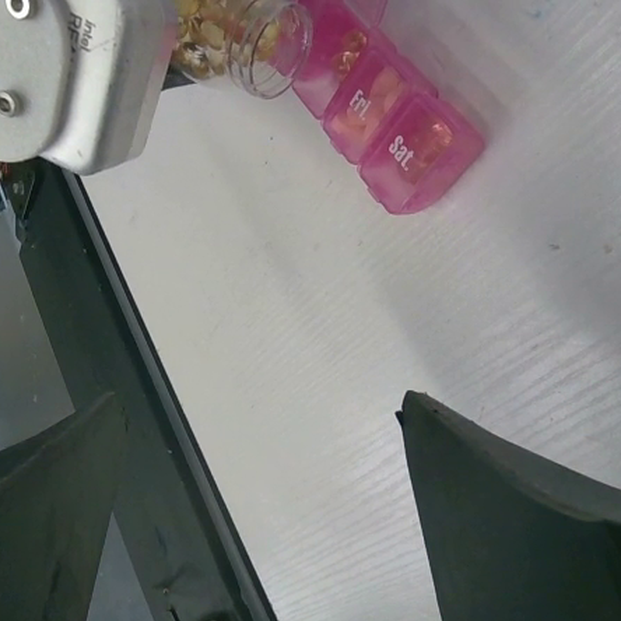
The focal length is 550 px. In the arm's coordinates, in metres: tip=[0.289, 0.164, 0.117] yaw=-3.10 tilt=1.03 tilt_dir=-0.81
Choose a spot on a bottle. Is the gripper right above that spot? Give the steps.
Bottle: pixel (246, 42)
Spot straight below the gripper: (458, 354)
Offset right in the image ≈ -0.060 m
Offset up in the image ≈ 0.119 m
Image right, in the arm's axes = (cos(yaw), sin(yaw)) = (cos(-3.10), sin(-3.10)) = (-0.999, -0.042)
Image up, in the arm's axes = (-sin(yaw), cos(yaw)) = (0.042, -0.999)
Move = offset right * image right + offset up * image up = -0.060 * (-0.999, -0.042) + 0.119 * (0.042, -0.999) = (0.065, -0.116) m
Target = tip + move = (0.289, 0.164) + (0.065, -0.116) = (0.354, 0.048) m
Length of the move = sqrt(0.065^2 + (-0.116)^2) = 0.133 m
Lined up (within 0.02 m)? 0.133 >= 0.02, so no
